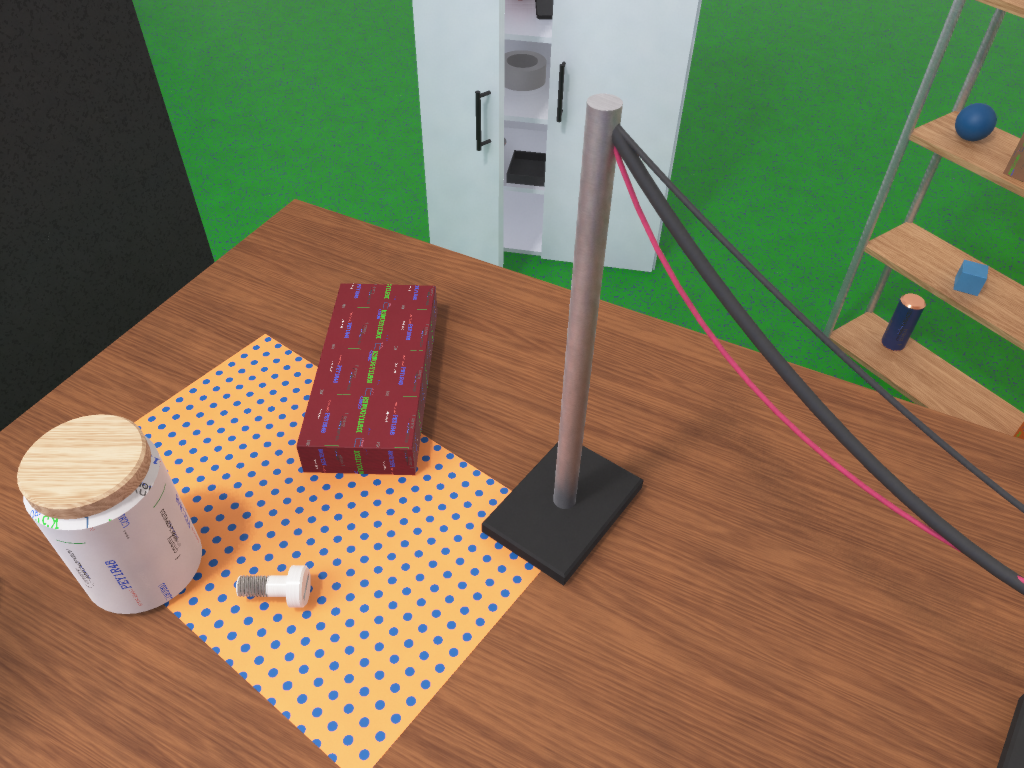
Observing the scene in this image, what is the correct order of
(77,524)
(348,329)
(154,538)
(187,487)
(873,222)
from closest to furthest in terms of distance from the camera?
(77,524)
(154,538)
(187,487)
(348,329)
(873,222)

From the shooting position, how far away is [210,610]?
598mm

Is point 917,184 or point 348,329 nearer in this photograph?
point 348,329

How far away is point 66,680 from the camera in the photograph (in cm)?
56.1

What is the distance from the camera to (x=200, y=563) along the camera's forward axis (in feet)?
2.052

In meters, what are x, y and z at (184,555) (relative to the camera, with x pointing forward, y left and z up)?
(0.592, 0.241, -0.126)

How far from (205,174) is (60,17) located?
160.1 centimetres

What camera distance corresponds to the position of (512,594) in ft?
2.003

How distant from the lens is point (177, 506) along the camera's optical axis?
0.576m

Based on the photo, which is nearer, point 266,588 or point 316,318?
point 266,588

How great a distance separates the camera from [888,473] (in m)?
0.434

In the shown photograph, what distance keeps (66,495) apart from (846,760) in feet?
1.740

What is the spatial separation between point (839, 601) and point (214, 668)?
0.461 meters

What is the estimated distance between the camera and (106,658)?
57.2 centimetres

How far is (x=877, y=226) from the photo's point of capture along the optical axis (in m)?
2.222

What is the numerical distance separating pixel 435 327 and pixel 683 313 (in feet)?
4.093

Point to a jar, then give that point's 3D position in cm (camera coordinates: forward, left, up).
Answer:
[111,512], at (51.6, 25.7, -8.2)

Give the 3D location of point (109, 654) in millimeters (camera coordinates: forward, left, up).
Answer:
(574, 287, -193)
